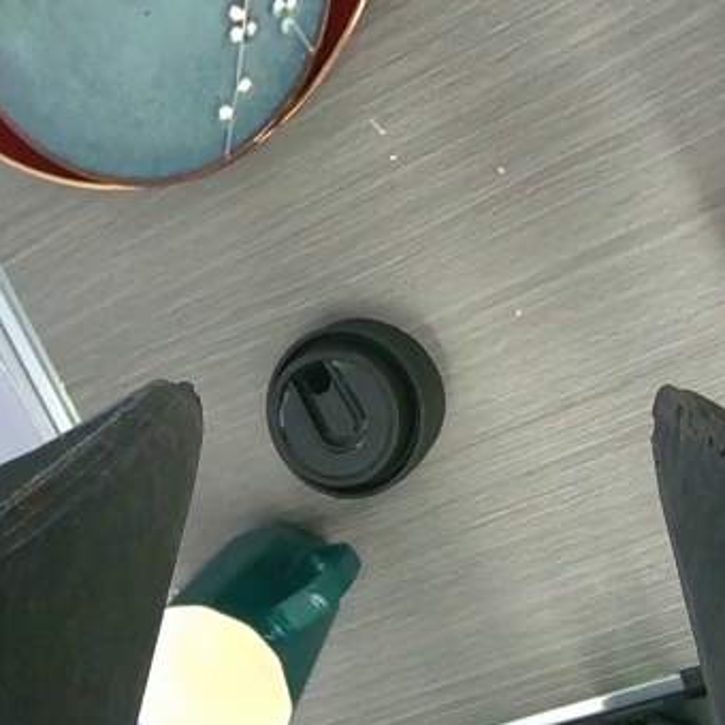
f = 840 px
The black lid at pixel (359, 397) is how far from the camera?
16.2 inches
Could you tell me whether the black lid at pixel (359, 397) would fit into a gap 7 inches wide?
yes
